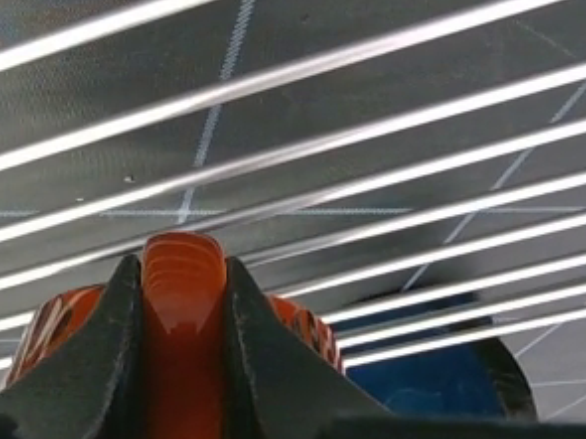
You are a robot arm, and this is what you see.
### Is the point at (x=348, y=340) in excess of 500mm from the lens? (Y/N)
N

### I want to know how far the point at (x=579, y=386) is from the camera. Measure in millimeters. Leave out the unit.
517

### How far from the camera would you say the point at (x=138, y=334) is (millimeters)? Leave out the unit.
111

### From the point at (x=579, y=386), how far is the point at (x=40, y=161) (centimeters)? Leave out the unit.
41.1

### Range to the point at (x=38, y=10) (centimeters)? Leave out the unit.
16.8

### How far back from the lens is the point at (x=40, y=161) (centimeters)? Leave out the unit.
21.3

